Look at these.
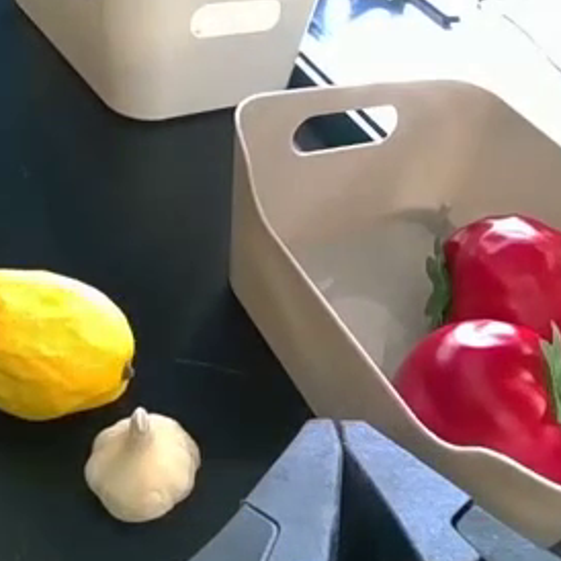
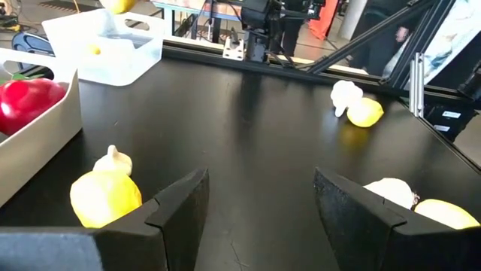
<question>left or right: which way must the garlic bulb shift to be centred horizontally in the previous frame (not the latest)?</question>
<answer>right</answer>
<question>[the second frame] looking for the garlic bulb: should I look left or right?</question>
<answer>right</answer>
